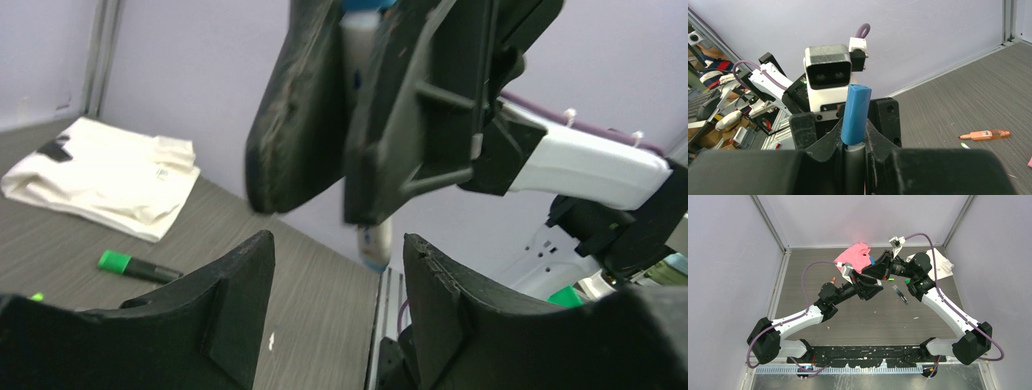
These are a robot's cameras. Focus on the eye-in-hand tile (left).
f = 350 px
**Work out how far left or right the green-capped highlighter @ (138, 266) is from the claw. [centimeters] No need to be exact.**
Left by 28 cm

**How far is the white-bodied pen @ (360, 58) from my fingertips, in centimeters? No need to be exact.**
8 cm

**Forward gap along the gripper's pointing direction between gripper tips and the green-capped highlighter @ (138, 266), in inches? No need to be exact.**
6 in

